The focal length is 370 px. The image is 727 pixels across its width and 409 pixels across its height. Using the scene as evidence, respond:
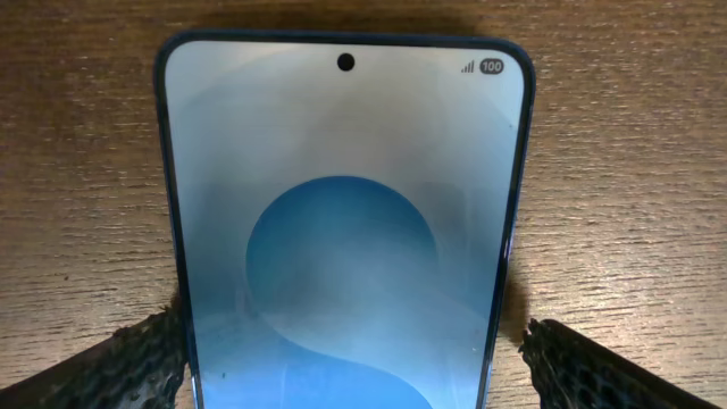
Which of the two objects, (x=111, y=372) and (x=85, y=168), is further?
(x=85, y=168)

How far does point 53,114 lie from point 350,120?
0.230ft

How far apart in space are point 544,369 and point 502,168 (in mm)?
52

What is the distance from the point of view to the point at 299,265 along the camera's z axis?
8.4cm

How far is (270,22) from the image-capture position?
0.079m

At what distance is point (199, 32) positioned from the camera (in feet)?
0.238

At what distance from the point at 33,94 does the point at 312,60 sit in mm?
67

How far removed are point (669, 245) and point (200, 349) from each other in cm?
12.5

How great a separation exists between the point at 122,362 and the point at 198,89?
5.6 cm

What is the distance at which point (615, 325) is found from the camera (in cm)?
10.5

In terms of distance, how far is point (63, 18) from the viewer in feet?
0.261

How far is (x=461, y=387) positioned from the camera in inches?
3.75

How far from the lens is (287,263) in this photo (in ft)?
0.275

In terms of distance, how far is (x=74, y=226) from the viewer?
93mm

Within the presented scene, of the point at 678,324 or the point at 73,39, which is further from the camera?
the point at 678,324

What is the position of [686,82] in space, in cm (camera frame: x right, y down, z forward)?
(7.6, -2.9, 8.7)

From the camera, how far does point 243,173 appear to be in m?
0.078

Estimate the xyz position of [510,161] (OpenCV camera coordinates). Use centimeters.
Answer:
(3.1, -0.9, 7.9)

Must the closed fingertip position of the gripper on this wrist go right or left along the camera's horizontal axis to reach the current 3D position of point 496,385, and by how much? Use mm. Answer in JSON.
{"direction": "right", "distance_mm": 41}

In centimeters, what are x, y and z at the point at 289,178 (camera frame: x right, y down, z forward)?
(-1.6, -0.6, 7.9)

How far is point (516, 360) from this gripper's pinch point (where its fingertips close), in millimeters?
48

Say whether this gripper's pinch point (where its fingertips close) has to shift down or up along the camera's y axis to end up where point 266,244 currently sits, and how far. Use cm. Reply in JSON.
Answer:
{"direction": "up", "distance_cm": 2.5}

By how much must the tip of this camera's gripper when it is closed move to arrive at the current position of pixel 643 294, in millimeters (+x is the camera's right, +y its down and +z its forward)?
(79, -9, 7)
